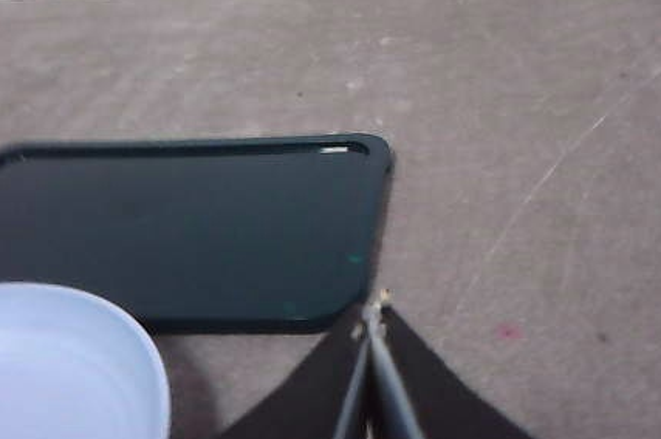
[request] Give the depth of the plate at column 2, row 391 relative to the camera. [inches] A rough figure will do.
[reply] 11
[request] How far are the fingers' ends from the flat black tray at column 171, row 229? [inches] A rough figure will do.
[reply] 10
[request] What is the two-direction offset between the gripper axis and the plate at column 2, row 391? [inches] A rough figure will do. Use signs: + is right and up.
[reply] (-6, -4)
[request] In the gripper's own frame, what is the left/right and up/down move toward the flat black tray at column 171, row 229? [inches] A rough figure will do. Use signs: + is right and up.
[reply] (-4, -3)
